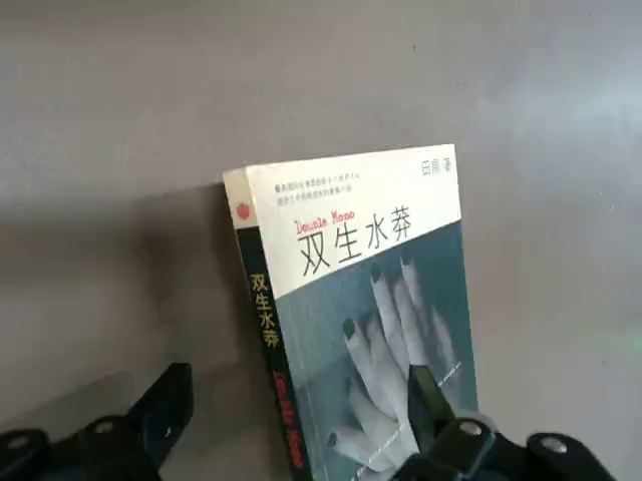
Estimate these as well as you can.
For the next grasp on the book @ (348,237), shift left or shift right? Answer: right
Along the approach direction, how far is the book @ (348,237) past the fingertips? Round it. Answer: 3 cm
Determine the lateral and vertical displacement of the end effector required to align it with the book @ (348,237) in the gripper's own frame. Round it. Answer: right 2 cm; up 5 cm
